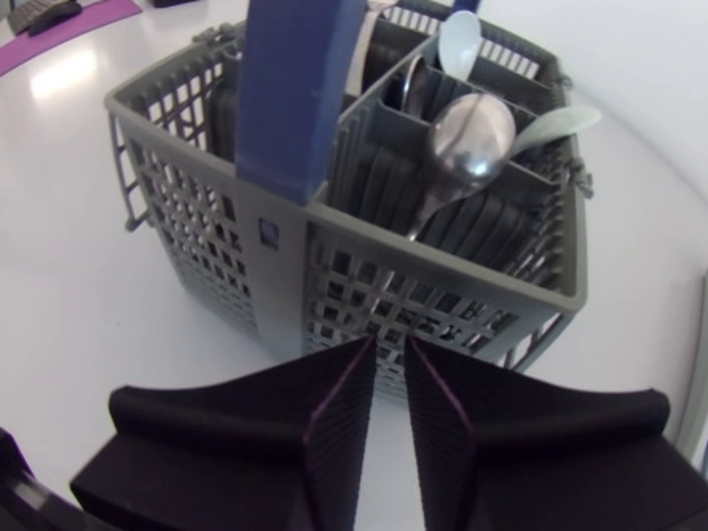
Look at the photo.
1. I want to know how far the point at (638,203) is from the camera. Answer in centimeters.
approximately 32.1 cm
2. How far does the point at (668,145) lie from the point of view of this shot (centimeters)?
approximately 41.4 cm
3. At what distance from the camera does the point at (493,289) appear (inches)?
approximately 3.3 in
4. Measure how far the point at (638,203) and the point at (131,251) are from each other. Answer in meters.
approximately 0.485 m
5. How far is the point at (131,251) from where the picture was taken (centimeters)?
approximately 19.1 cm
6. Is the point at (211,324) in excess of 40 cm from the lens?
no
